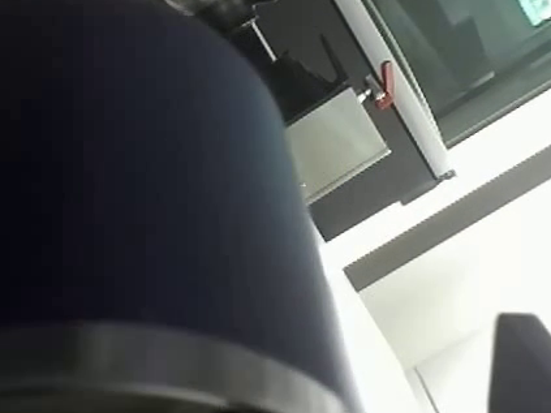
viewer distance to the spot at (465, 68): 4.9m.
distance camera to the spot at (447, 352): 4.4m.
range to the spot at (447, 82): 5.0m.
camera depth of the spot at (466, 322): 4.5m.
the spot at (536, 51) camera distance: 4.9m.
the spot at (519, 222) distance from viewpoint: 4.3m.
